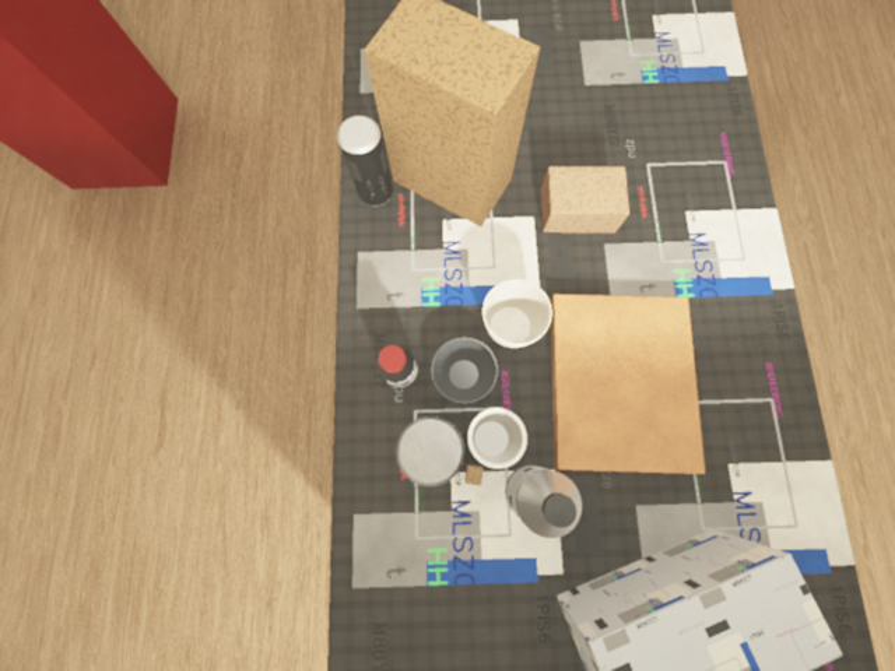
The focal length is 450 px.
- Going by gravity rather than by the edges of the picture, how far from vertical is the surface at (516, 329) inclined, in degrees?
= 90
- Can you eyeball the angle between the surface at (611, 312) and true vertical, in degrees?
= 90
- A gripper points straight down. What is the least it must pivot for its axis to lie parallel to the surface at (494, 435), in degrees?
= 90
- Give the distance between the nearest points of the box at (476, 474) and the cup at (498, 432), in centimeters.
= 0.5
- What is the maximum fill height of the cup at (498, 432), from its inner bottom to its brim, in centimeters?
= 8.3
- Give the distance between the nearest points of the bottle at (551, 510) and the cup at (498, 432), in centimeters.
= 1.7
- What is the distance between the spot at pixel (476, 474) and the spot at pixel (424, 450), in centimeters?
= 7.1
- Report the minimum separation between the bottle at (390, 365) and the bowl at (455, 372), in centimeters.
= 2.0
